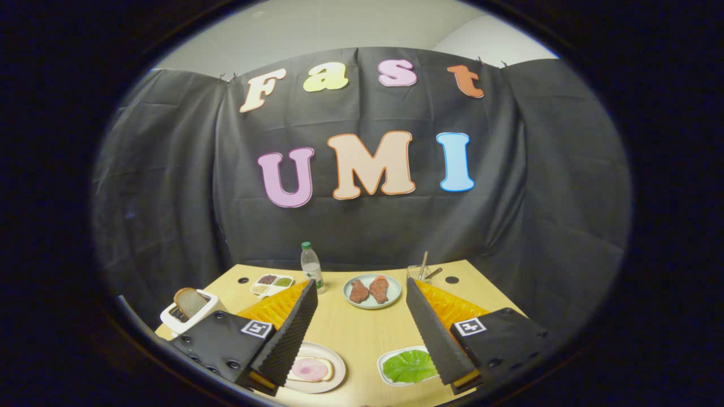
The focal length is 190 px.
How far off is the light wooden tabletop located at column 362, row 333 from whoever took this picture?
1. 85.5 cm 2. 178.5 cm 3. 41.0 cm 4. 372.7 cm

3

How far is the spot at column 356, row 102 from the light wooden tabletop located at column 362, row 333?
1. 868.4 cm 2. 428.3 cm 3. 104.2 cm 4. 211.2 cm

3

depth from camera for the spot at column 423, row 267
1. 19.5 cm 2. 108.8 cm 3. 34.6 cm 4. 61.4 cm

4

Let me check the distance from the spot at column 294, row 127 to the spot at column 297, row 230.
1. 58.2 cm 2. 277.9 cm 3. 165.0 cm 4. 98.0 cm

1

